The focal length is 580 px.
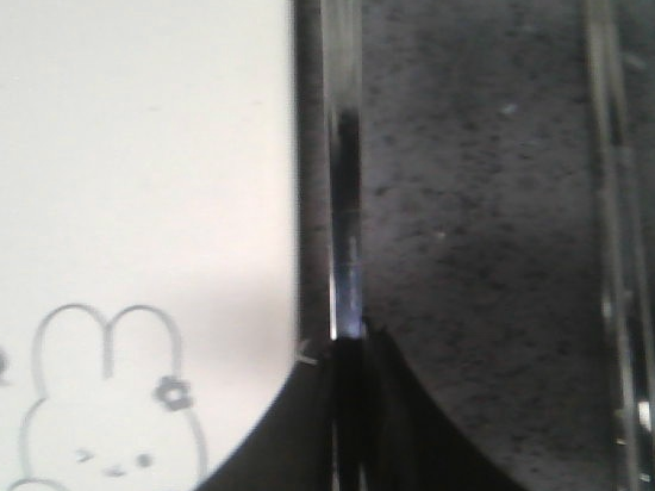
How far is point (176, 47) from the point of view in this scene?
0.183 m

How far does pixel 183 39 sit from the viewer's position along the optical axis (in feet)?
0.599

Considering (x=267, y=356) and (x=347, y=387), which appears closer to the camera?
(x=347, y=387)

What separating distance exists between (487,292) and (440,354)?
2.3 centimetres

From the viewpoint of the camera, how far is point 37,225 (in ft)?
0.625

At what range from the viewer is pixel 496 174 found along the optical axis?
0.569 feet

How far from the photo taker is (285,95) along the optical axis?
0.582 feet

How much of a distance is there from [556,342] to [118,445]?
13.8 cm

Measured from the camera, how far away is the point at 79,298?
189 mm

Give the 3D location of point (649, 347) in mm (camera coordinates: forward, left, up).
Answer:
(169, -92, -29)

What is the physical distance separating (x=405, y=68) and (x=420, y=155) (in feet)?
0.088

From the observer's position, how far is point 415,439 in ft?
0.258

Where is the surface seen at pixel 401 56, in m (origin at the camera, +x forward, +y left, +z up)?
(0.176, -0.023, 0.057)

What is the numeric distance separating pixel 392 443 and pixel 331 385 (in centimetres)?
2.0

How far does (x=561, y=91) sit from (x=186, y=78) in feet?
0.373

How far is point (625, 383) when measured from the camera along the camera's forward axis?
17.0 cm

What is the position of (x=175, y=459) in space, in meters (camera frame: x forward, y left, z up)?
(0.187, 0.047, -0.066)

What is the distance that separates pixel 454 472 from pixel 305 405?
25mm

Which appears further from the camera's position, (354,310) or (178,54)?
(178,54)

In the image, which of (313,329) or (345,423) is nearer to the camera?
(345,423)

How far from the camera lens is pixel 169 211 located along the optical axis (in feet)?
0.606
